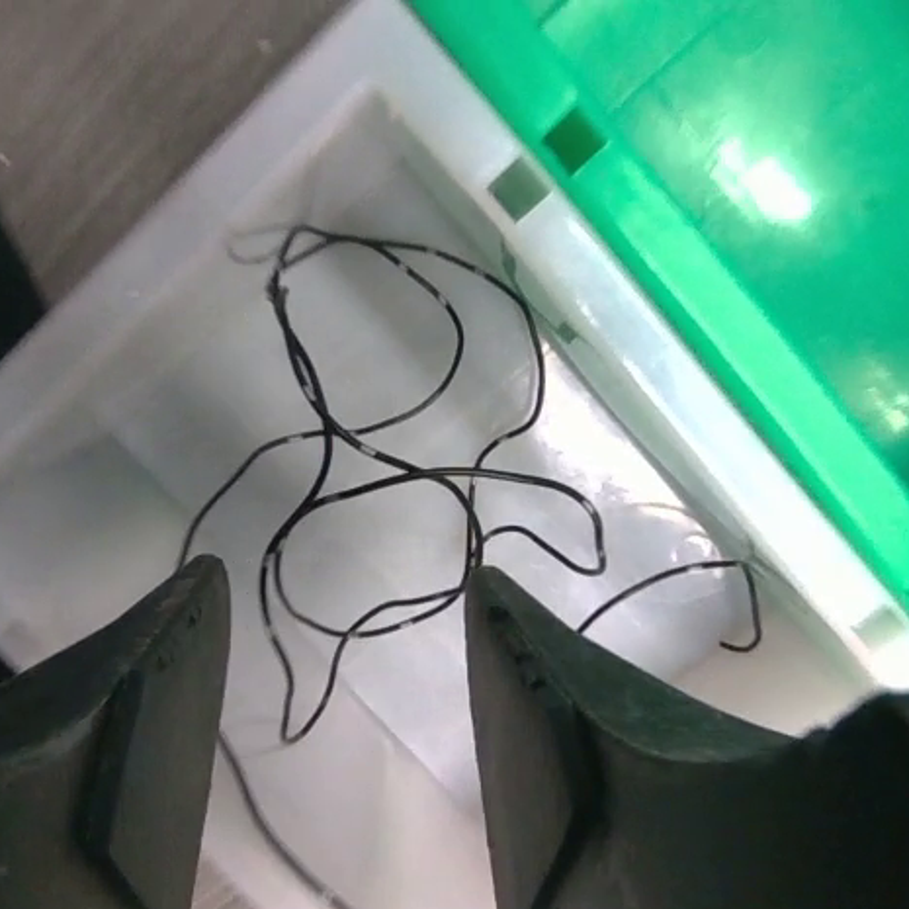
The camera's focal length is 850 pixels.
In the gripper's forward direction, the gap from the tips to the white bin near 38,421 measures 1.3 cm.
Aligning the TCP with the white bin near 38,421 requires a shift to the left.
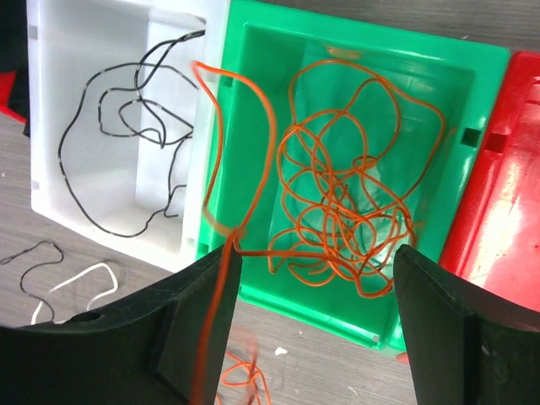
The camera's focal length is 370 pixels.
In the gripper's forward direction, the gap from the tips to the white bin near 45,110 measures 9.9 cm.
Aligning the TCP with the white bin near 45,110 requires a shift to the left.
